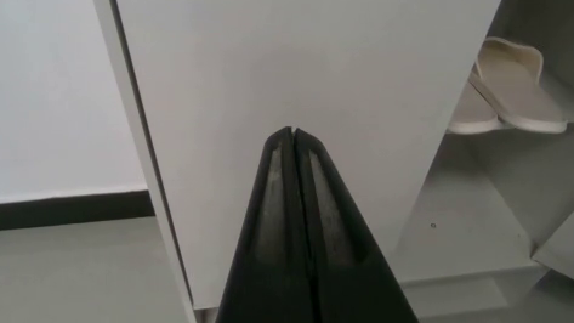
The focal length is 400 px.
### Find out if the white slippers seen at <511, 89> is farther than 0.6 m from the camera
no

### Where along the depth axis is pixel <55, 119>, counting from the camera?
around 0.597 m

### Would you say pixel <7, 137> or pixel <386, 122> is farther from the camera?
pixel <7, 137>

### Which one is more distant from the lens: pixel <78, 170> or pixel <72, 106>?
pixel <78, 170>

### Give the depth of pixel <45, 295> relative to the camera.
around 0.662 m

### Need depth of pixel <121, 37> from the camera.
around 0.218 m

